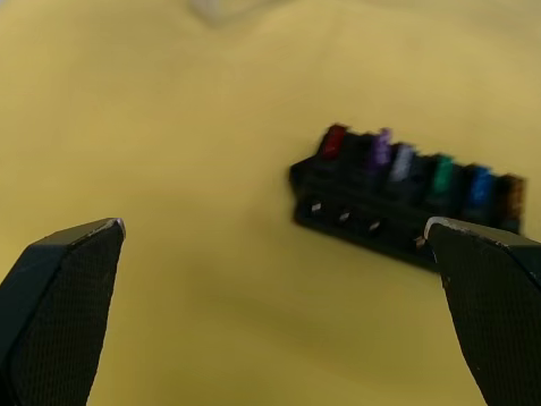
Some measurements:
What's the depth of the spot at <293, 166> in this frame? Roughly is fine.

About 225 millimeters

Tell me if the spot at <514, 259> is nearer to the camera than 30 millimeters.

No

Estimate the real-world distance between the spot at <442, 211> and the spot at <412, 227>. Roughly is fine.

About 14 millimeters

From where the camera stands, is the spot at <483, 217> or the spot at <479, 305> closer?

The spot at <479, 305>

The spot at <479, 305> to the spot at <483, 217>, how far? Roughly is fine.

About 118 millimeters

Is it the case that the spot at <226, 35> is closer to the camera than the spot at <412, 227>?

No

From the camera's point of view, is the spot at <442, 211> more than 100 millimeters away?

Yes

